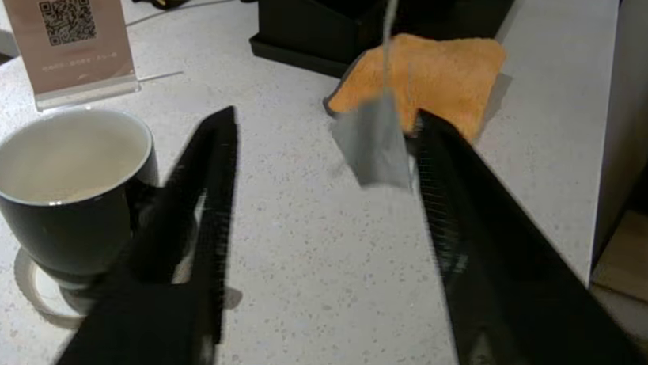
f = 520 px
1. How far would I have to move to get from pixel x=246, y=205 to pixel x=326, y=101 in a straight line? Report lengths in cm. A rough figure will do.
15 centimetres
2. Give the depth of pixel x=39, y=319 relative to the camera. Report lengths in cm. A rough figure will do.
31 centimetres
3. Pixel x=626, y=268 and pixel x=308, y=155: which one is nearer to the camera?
Pixel x=308, y=155
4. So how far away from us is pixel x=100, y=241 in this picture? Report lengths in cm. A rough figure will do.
28 centimetres
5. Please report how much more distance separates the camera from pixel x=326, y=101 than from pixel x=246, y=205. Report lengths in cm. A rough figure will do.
10 centimetres
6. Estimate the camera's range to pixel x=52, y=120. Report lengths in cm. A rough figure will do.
30 centimetres
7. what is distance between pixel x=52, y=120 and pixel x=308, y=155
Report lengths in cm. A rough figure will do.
21 centimetres
